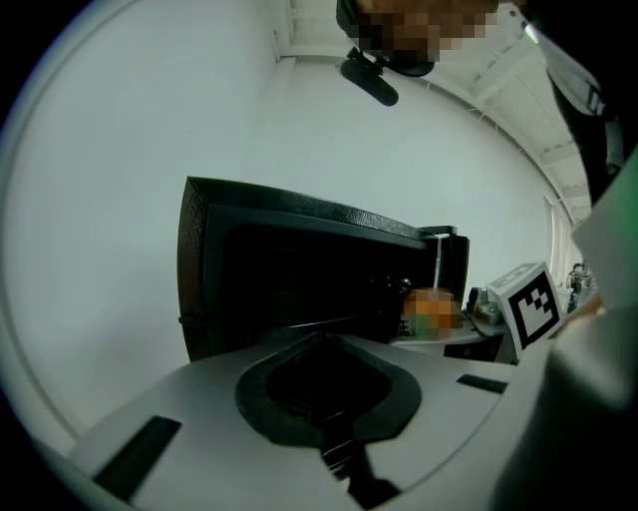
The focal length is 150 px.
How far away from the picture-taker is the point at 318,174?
0.85 m

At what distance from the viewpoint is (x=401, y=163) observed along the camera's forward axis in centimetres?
85.0

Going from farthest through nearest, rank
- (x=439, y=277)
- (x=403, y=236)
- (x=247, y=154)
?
(x=247, y=154), (x=439, y=277), (x=403, y=236)

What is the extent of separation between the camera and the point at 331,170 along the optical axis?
85.3 cm

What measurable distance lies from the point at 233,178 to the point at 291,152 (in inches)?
15.77

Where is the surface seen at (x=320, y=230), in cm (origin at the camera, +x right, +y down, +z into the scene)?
(0.1, -2.6, 14.6)

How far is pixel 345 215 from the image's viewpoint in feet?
0.51

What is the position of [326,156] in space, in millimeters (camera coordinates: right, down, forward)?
(41, -629, 845)

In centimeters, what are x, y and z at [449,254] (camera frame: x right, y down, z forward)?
(24.4, -0.4, 23.3)

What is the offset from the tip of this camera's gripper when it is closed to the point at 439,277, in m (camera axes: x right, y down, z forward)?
(0.233, -0.009, 0.146)

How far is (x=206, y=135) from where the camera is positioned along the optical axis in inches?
16.64

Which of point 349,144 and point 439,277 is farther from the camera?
point 349,144

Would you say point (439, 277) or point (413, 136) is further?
point (413, 136)

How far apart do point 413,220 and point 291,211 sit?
1.00m

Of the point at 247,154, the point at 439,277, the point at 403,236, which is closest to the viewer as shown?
the point at 403,236

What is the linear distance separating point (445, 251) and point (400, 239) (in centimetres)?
13.8

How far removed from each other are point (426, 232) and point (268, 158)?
97.3cm

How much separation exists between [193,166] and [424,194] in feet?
4.16

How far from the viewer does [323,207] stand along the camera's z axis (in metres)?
0.15

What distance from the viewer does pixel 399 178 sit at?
0.86m

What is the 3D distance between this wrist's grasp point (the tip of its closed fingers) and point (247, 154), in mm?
1045

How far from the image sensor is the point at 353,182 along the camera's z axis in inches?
33.93

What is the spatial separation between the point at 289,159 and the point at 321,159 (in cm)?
20.0

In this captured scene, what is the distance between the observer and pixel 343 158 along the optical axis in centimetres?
84.8

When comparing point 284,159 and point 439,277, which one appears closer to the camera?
point 439,277

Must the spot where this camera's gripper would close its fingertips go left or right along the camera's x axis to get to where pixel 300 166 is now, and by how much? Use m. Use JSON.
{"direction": "left", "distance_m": 0.128}
